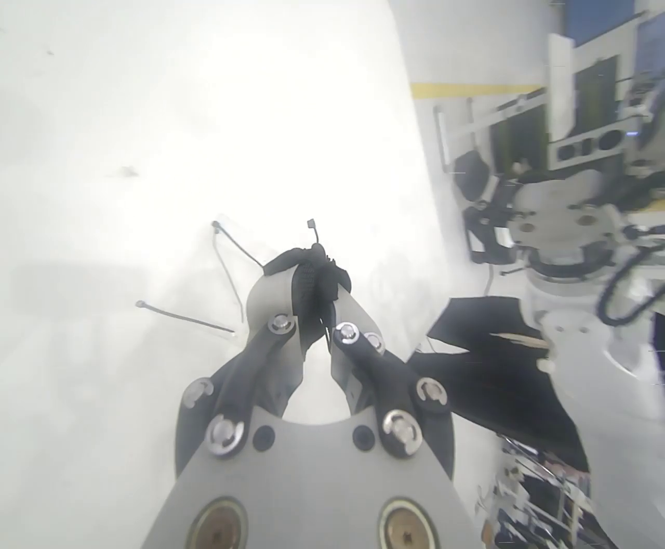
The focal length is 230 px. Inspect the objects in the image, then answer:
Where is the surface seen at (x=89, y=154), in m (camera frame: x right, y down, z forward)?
(-0.171, -0.088, 0.172)

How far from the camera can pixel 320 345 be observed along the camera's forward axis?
1.005 ft

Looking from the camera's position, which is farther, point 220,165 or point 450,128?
point 450,128

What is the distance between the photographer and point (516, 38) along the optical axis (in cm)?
280.8

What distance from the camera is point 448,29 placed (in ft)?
6.19

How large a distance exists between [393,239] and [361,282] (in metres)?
0.11

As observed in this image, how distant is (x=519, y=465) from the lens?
2.64 meters

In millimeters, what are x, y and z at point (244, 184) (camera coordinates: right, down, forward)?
(-79, -94, 245)

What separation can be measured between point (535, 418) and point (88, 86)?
80.6 centimetres

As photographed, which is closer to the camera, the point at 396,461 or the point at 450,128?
the point at 396,461

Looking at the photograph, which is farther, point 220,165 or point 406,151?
point 406,151

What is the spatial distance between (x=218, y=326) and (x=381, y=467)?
0.21 meters

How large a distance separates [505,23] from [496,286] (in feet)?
9.75

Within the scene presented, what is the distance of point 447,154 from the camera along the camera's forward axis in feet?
6.24

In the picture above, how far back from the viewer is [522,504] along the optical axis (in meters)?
2.42

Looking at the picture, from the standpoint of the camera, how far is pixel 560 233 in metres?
0.21

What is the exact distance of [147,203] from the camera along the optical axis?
19.3cm

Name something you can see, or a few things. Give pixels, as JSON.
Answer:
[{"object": "straight tie", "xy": [139, 303]}, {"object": "bent tie", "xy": [214, 224]}, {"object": "black zip tie", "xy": [311, 223]}]
